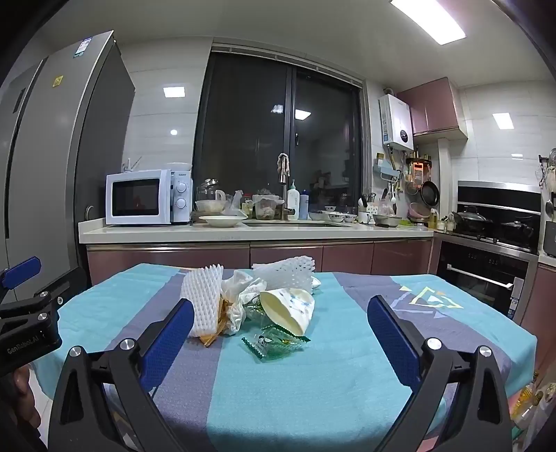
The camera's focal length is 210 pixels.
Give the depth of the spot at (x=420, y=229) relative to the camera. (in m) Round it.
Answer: 1.41
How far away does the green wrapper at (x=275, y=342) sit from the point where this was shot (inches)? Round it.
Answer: 10
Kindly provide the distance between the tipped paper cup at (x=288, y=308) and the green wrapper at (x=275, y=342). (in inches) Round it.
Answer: 2
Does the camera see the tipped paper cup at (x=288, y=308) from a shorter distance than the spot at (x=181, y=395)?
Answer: No
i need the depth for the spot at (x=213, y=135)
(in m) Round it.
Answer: 1.31
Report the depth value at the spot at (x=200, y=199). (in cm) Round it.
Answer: 120
